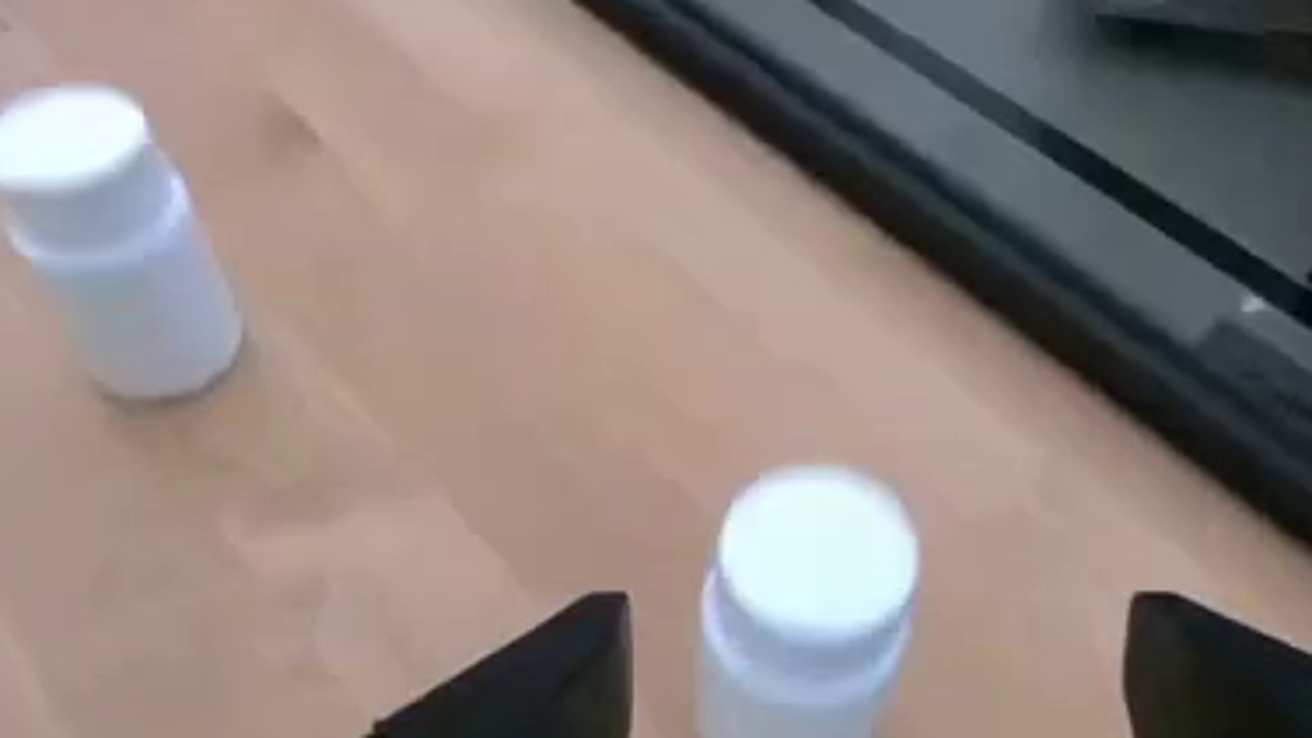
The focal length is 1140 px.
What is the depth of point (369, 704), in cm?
25.0
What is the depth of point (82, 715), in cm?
24.3
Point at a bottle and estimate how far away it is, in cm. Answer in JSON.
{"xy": [103, 229], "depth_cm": 25.5}
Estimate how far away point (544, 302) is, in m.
0.328
